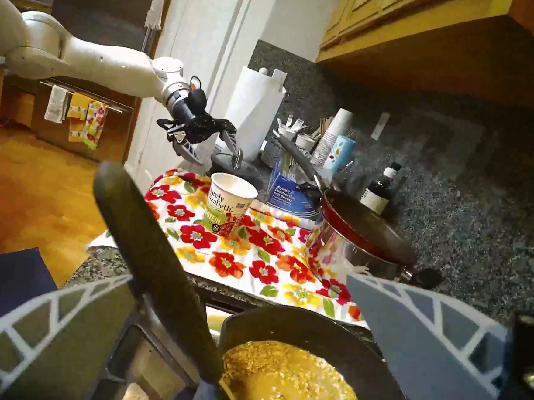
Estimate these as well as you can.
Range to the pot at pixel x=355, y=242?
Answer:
0.475 meters
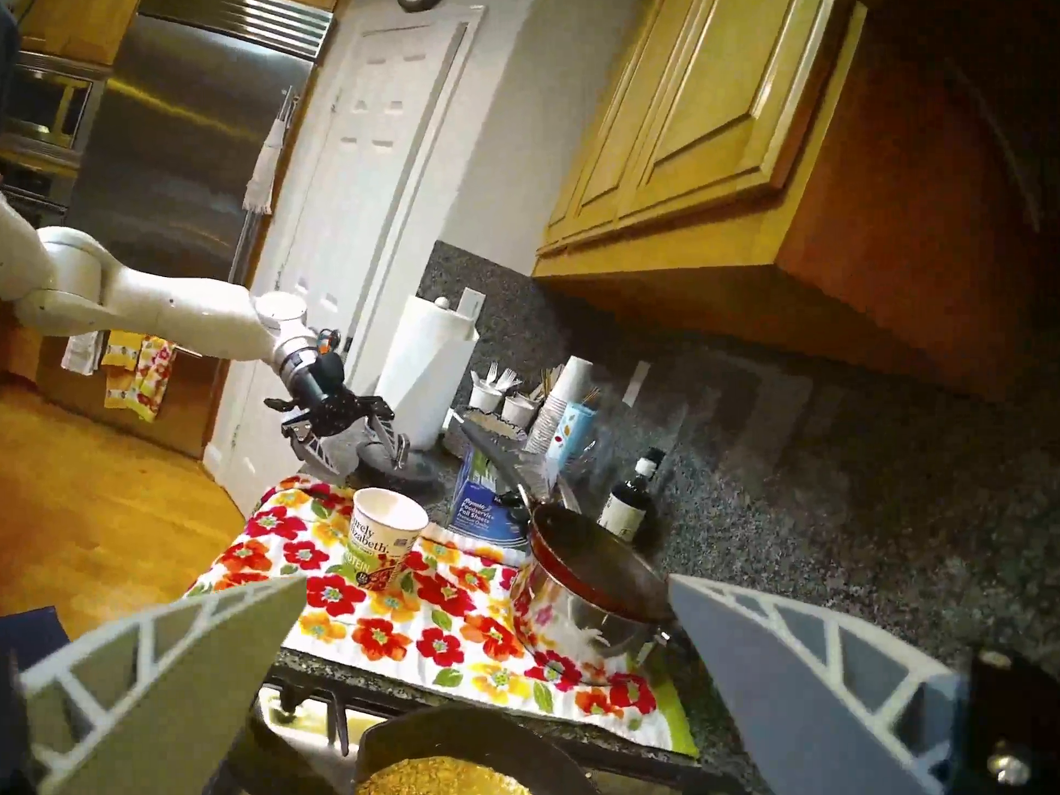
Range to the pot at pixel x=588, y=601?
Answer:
0.558 meters
